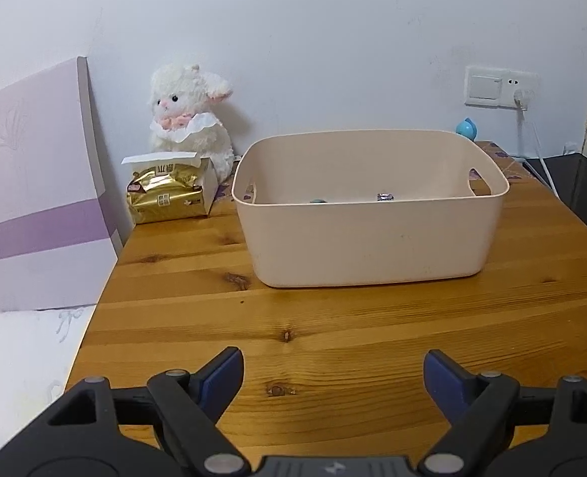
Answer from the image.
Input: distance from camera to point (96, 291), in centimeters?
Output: Approx. 79.1cm
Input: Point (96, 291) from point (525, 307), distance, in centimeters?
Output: Approx. 84.5cm
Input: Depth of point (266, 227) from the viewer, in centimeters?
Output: Approx. 36.6cm
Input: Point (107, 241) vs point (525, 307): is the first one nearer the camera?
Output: No
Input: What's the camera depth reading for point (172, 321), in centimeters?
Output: Approx. 40.5cm
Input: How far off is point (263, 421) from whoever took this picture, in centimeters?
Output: Approx. 29.3cm
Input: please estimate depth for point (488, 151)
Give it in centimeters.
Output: Approx. 72.1cm
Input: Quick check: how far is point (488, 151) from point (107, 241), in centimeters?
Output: Approx. 83.8cm
